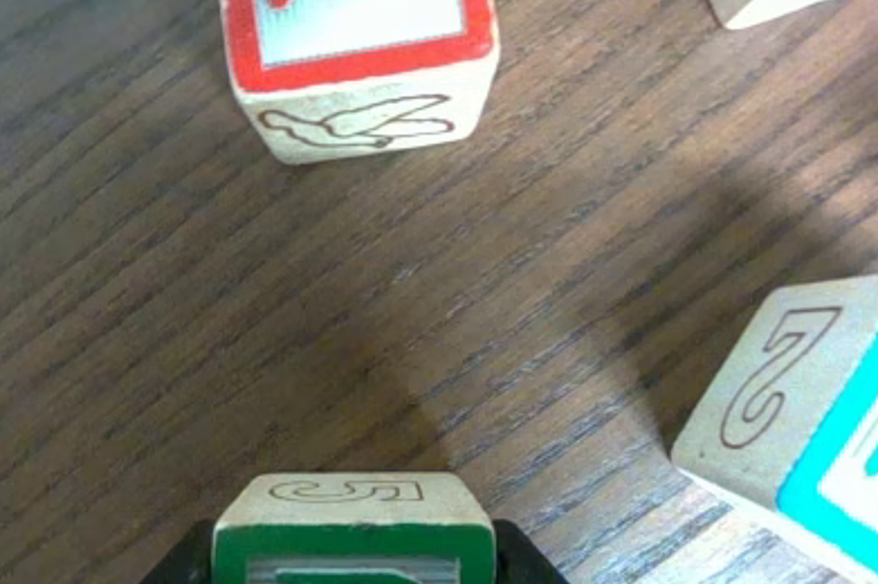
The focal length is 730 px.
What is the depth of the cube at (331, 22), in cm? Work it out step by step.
Real span ≈ 2.9 cm
Opposite edges: (226, 36), (491, 3)
Span in the image = √((491 - 226)² + (36 - 3)²) = 267 px
Depth = focal length × real span / span in the image = 730 × 2.9 / 267 = 7.9 cm
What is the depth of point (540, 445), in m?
0.105
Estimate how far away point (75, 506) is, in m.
0.108
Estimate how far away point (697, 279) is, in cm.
10.5
